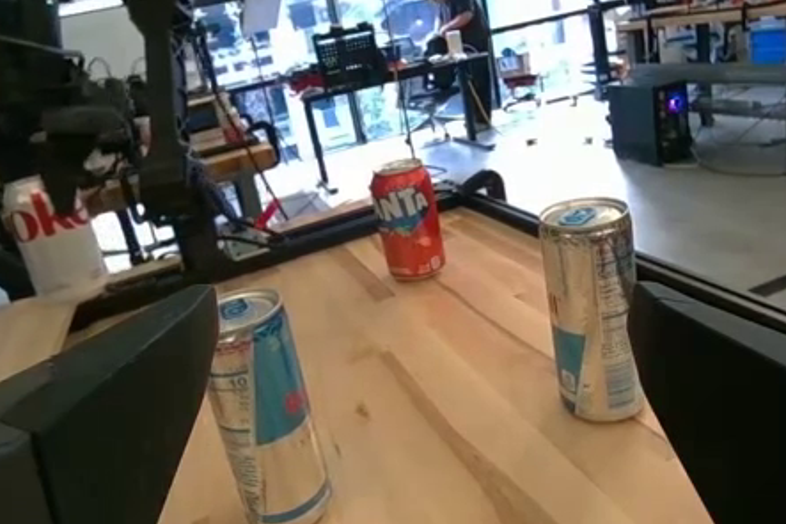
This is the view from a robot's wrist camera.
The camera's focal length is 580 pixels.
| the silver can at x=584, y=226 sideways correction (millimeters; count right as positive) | +104 |
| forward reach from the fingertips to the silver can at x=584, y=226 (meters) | 0.21 |
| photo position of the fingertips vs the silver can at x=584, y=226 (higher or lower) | lower |
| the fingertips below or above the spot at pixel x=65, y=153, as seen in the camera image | below |
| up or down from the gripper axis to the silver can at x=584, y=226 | down |
